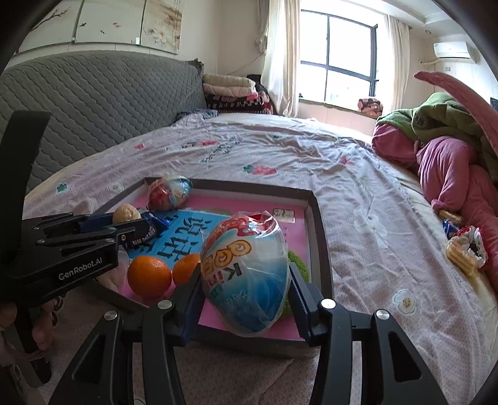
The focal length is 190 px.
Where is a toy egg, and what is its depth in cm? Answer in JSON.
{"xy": [244, 266], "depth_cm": 7.9}
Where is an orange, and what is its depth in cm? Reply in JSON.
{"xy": [149, 276], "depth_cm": 13.1}
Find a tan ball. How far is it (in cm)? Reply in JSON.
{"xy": [127, 212], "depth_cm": 15.7}
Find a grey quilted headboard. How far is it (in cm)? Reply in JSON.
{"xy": [104, 99], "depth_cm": 58.3}
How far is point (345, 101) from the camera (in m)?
2.590
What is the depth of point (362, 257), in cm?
19.8
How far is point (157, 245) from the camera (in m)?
0.207
